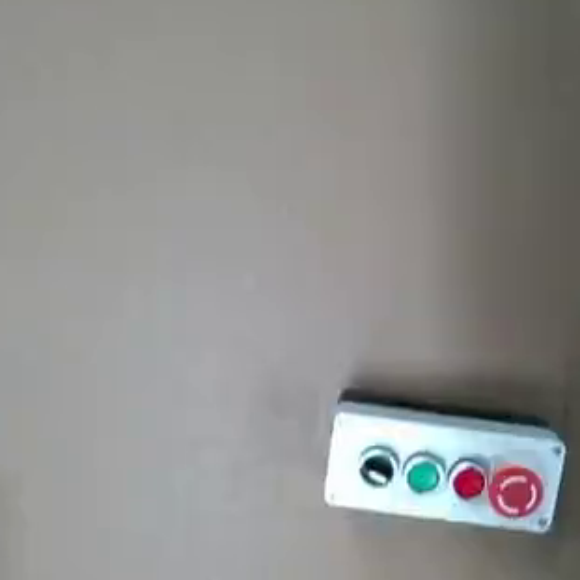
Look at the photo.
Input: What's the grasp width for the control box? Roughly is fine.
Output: around 0.08 m
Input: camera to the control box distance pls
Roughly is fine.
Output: around 0.52 m
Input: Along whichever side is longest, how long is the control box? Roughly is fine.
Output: around 0.17 m
